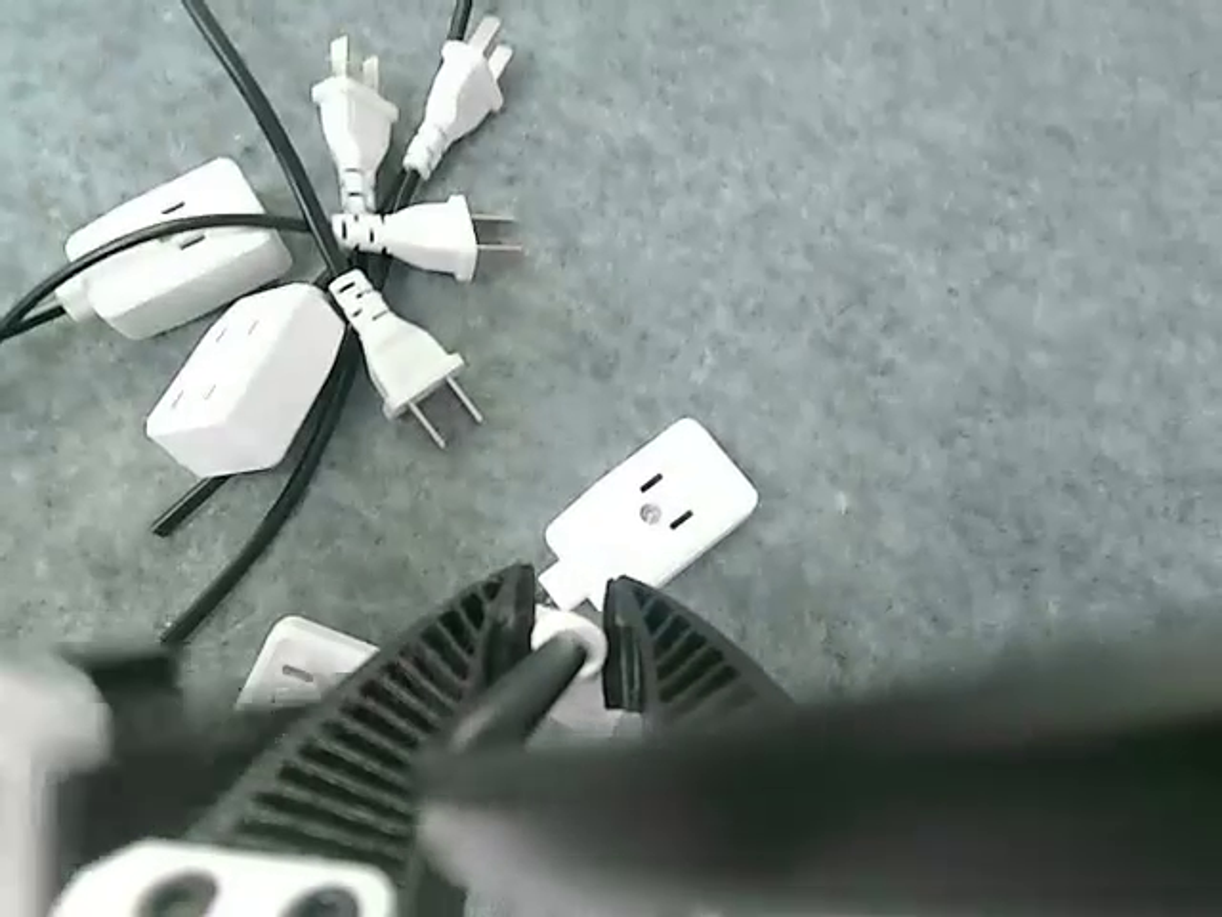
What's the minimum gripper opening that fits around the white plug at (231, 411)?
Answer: approximately 1.3 in
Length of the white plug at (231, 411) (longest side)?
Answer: approximately 2.2 in
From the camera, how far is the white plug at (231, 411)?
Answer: approximately 7.9 in
